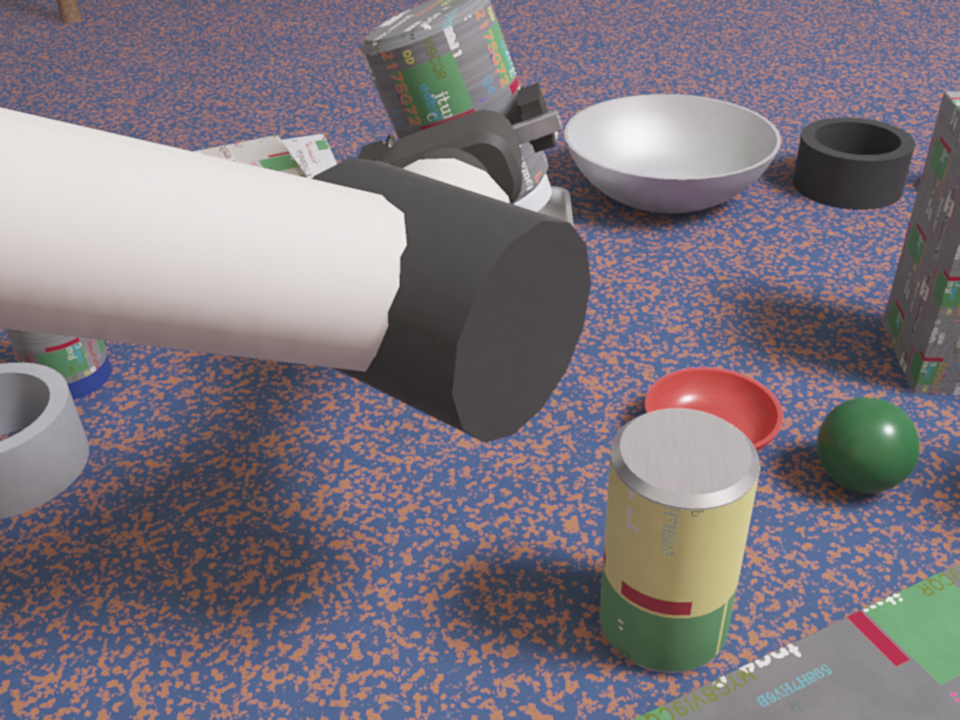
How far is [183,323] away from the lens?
0.33 metres

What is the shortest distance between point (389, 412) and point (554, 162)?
0.42m

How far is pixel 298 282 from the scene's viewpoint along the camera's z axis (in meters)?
0.34

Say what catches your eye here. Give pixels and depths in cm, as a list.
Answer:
- ball (868, 445): 53.4 cm
- can (675, 536): 41.0 cm

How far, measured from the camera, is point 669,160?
0.94m

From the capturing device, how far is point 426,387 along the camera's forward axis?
0.36m

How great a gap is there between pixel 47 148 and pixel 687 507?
0.914 ft

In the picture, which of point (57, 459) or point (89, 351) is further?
point (89, 351)

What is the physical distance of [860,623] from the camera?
0.46 meters

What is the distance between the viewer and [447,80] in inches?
22.33

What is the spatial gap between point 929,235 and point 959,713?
322 mm

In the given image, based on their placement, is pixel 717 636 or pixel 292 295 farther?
pixel 717 636

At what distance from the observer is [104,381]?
67.9 cm

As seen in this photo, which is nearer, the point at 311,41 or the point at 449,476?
the point at 449,476

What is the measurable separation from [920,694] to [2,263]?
1.368 feet

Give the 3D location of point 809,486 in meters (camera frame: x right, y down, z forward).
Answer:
(0.200, 0.077, 0.574)

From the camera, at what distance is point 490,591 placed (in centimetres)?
51.6

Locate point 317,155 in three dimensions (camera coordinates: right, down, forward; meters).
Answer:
(-0.154, -0.194, 0.895)
